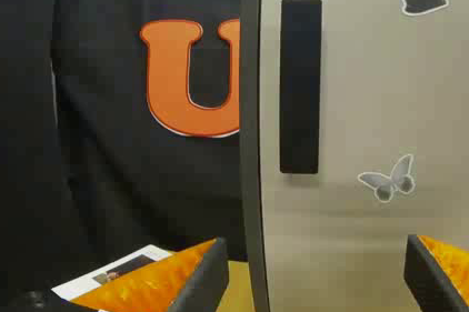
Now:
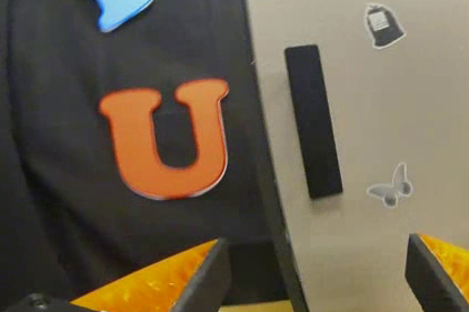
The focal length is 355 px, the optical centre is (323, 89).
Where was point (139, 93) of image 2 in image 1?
[182, 24]
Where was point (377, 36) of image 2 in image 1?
[410, 0]
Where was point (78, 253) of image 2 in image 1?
[91, 178]
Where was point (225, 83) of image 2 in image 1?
hidden
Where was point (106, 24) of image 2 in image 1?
out of view
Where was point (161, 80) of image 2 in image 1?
[207, 14]
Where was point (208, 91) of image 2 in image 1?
hidden
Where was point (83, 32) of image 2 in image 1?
out of view
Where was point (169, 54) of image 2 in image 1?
out of view
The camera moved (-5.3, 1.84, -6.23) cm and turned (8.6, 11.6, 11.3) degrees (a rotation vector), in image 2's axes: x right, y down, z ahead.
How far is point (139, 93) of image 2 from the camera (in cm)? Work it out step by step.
In image 1: (182, 24)
Lens distortion: too large to triangulate
Estimated depth ≈ 72.6 cm
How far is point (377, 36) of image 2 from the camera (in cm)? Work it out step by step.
In image 1: (410, 0)
Lens distortion: too large to triangulate
Estimated depth ≈ 35.2 cm
